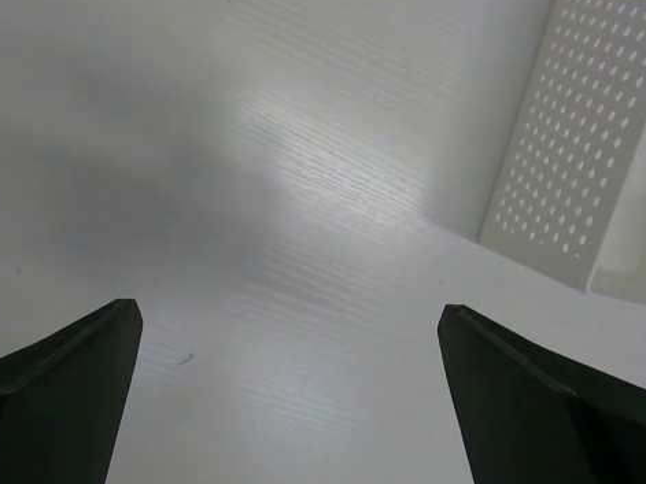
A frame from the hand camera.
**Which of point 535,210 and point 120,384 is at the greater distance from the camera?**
point 535,210

